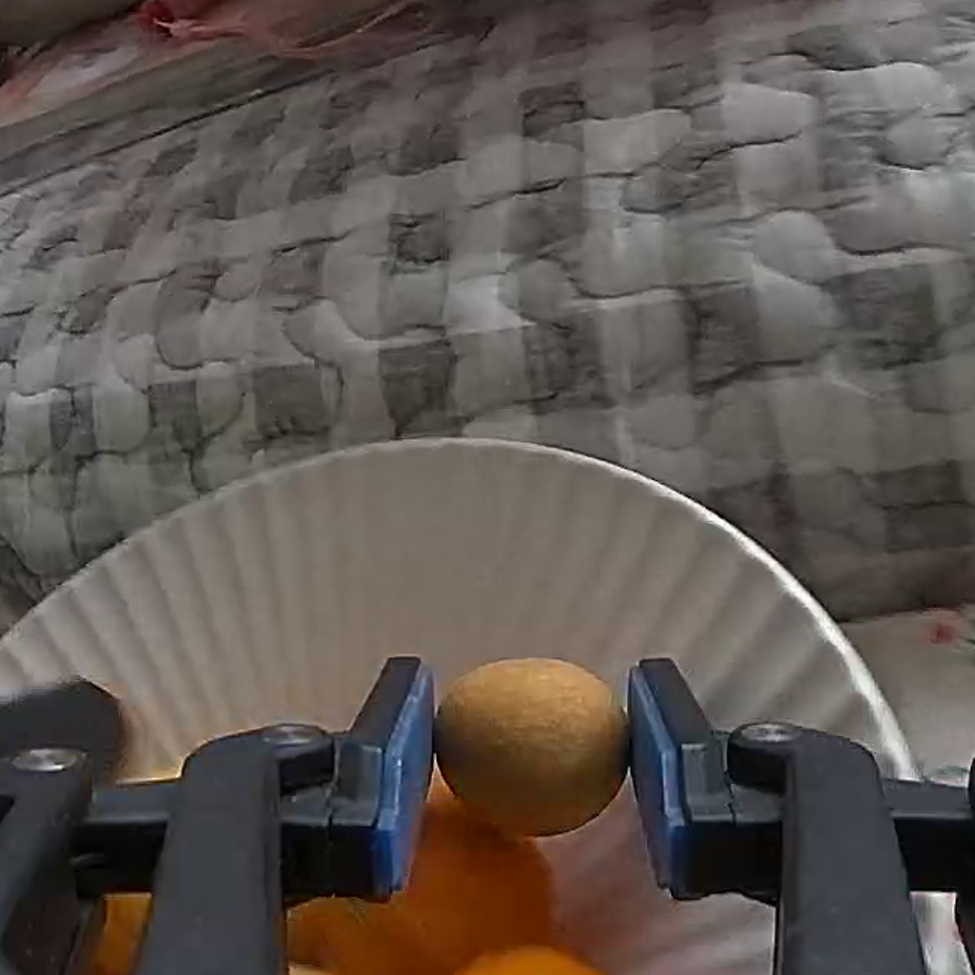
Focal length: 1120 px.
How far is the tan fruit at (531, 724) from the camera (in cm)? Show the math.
Actual size: about 2.2 cm
Edges: (531, 658), (531, 837)
Size in pixels = 837 - 658 = 179 px
Depth = focal length * actual size / size in pixels = 1120 * 2.2 / 179 = 13.8 cm
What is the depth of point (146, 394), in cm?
24.3
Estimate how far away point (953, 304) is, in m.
0.184
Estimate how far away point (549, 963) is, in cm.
13.8
